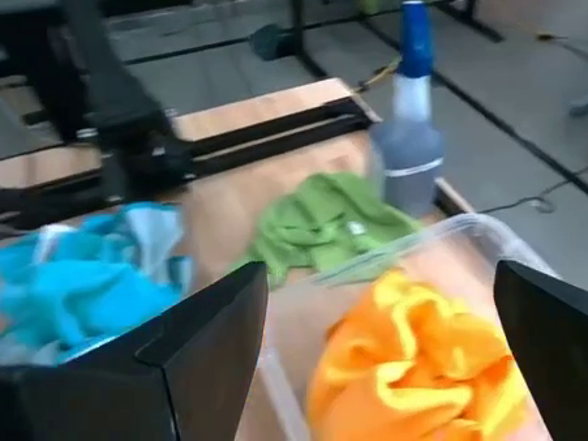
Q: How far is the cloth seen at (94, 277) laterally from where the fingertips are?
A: Left 24.1 cm.
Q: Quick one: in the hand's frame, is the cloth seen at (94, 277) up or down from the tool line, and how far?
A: Down 13.9 cm.
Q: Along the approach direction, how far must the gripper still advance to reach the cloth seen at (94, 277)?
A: Roughly 23.7 cm.
